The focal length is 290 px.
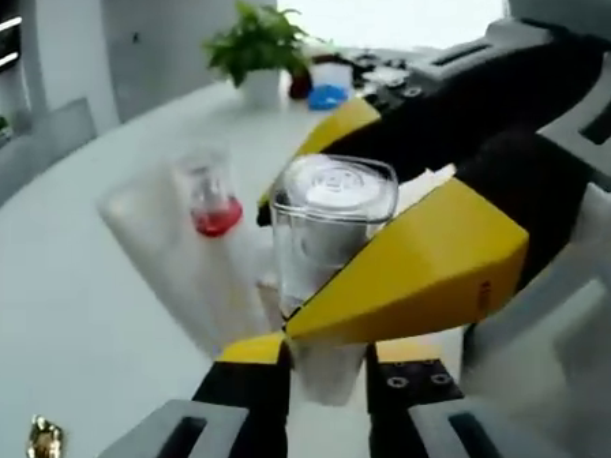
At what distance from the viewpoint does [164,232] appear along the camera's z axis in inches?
5.82

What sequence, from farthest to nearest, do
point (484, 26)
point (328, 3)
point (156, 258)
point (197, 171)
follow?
point (328, 3) → point (484, 26) → point (197, 171) → point (156, 258)

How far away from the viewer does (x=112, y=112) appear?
7.253 ft

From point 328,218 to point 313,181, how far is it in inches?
0.44

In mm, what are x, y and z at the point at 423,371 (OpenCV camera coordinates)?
(36, 45, 77)

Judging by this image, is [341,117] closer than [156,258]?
Yes

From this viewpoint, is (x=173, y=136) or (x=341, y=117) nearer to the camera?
(x=341, y=117)

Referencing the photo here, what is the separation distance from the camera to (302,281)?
72 mm

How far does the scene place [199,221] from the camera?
187 millimetres

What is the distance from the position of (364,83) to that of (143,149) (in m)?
0.816

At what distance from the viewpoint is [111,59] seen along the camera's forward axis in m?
2.238

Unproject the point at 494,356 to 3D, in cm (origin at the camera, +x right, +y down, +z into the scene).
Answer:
(17.6, 12.4, 21.2)

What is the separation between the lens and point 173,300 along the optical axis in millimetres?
160

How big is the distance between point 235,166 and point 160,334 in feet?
1.206

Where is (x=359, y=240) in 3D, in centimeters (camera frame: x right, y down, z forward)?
(1.2, 0.3, 6.3)

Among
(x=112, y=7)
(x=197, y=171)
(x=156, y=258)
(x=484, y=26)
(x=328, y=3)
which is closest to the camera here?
(x=156, y=258)

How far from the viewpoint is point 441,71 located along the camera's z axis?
0.241 feet

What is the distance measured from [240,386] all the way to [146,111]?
3.433m

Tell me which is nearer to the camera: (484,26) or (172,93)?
(484,26)

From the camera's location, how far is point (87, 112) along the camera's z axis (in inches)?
52.49

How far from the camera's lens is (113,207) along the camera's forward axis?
11.5cm

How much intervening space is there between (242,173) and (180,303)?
389 mm

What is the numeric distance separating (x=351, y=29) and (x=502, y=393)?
2294 millimetres
